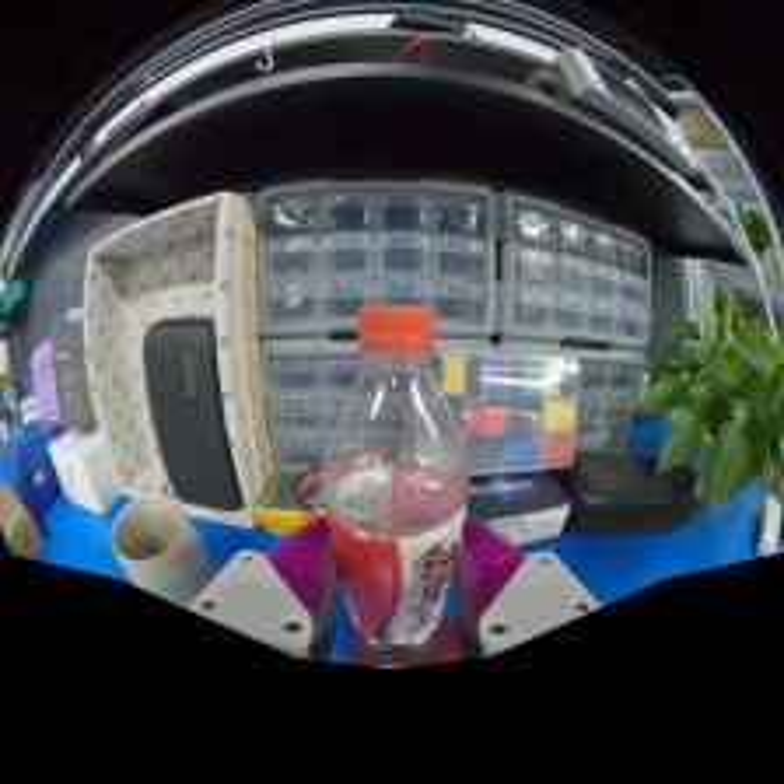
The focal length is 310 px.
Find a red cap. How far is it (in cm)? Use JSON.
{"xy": [383, 327], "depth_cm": 9.1}
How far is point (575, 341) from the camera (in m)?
0.341
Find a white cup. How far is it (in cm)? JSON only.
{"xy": [166, 533], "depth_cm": 16.9}
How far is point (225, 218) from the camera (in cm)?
20.3
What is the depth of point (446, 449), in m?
0.097
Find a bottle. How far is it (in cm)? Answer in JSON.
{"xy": [397, 470], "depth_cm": 9.1}
